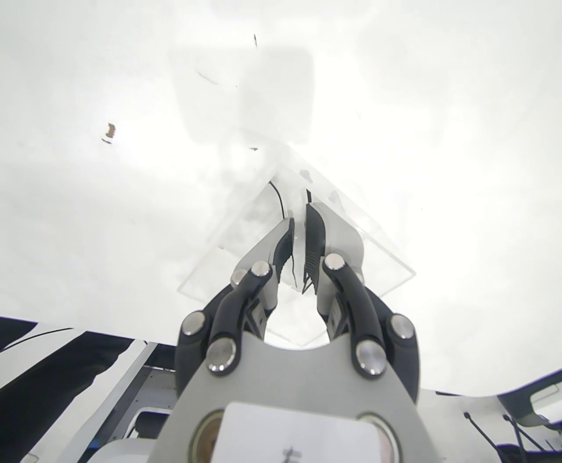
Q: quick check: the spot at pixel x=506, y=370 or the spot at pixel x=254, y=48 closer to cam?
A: spot at pixel x=254, y=48
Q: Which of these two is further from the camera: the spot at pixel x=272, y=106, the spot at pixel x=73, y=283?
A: spot at pixel x=73, y=283
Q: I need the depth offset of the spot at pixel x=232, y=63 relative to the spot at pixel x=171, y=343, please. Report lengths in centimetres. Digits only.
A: -11.6
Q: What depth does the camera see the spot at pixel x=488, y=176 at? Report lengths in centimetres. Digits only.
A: 12.1
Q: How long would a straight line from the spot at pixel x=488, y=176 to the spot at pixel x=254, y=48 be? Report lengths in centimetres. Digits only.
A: 15.1
